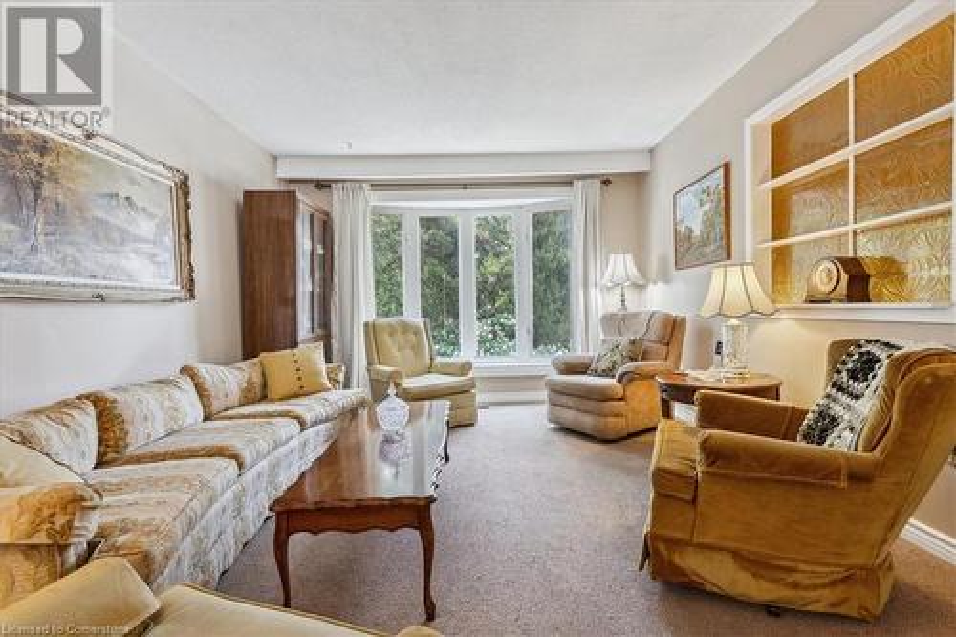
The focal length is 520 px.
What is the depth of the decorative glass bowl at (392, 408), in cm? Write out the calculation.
Endpoints: (392, 384), (392, 439)
Real size: about 28.0 cm
Size in pixels = 439 - 384 = 55 px
Depth = focal length * real size / size in pixels = 520 * 28.0 / 55 = 264.7 cm
